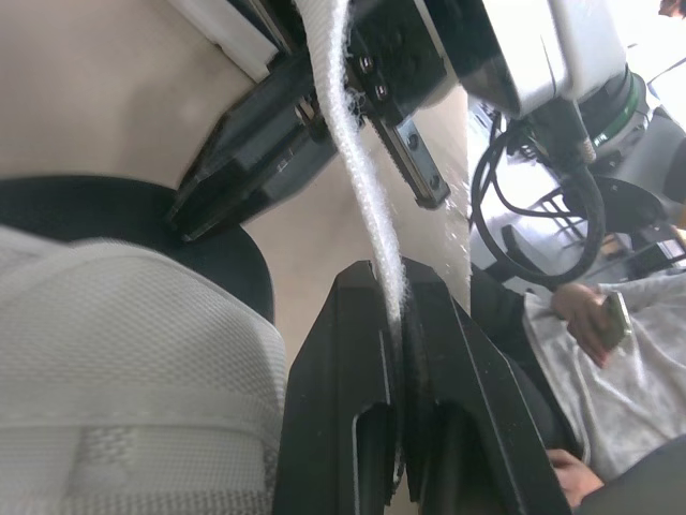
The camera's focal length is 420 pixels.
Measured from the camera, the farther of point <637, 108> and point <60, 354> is point <637, 108>.
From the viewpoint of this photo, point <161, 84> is 18.4 cm away.
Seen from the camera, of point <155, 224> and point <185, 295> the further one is point <155, 224>.
